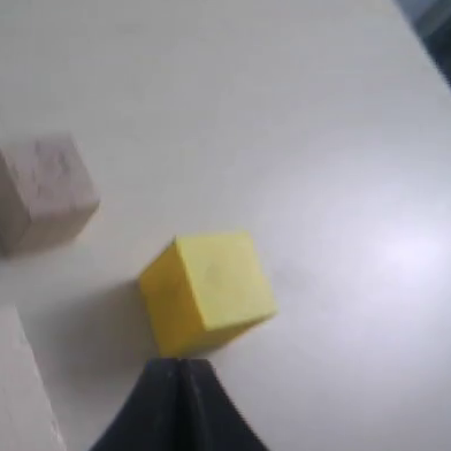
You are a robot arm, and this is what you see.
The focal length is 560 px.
From the camera's view, a person staring at the tiny wood cube seen at (39,196) hears 'look at the yellow cube seen at (206,290)'. Which way do they turn, right or left?
right
In which direction, leftward or rightward from the camera, would a sideways sweep of the yellow cube seen at (206,290) bring it into contact with the tiny wood cube seen at (39,196)?
leftward
If the items were numbered upward starting from the bottom of the picture, which of the tiny wood cube seen at (39,196) or the yellow cube seen at (206,290) gets the larger number?
the tiny wood cube
